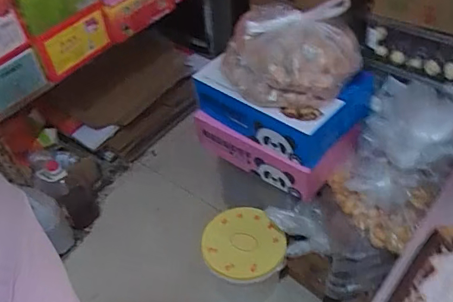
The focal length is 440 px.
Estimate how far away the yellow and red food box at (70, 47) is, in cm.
139.2
